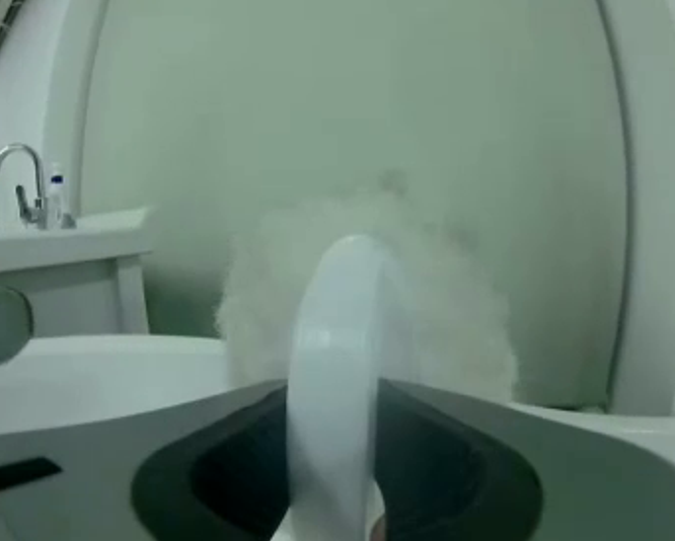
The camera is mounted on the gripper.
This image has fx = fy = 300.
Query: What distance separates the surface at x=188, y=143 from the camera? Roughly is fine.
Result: It's 63 cm away.
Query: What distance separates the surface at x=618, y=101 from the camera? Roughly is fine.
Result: It's 31 cm away.
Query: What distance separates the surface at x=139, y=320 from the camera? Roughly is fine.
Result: It's 51 cm away.
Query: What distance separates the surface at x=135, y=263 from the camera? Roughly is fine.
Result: It's 48 cm away.
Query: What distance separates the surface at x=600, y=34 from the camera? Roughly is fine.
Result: It's 29 cm away.
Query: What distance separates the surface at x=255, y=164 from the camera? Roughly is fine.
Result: It's 57 cm away.
